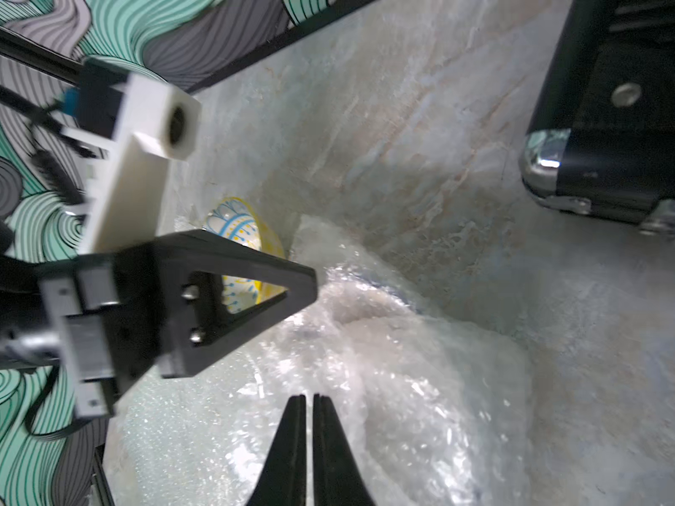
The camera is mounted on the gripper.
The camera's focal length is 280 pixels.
1. Is the gripper to the left of the black case near column 613, row 109 in the image?
yes
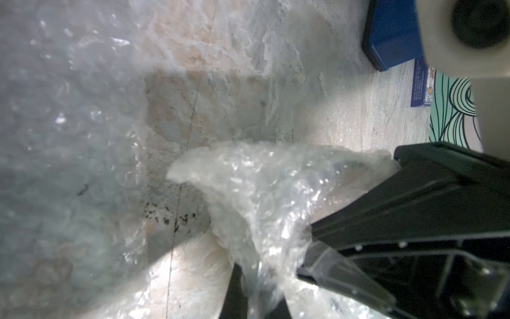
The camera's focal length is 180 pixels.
2. Is the gripper to the left of the blue box near column 392, row 36 in the image?
yes
